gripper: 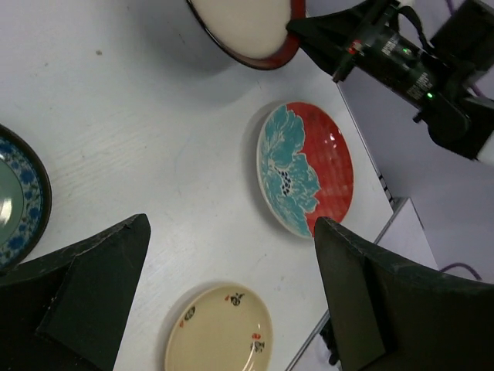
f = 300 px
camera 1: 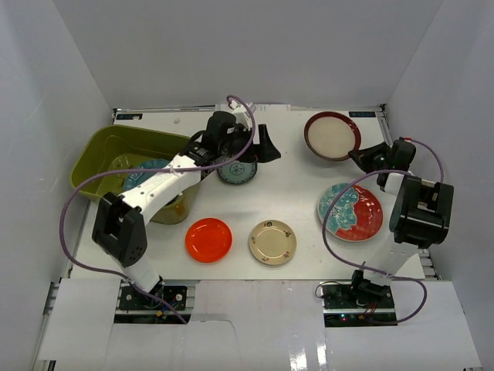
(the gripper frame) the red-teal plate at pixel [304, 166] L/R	Right
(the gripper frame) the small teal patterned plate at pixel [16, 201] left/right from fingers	20 cm to the left
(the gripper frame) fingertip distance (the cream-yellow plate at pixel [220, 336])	28 cm
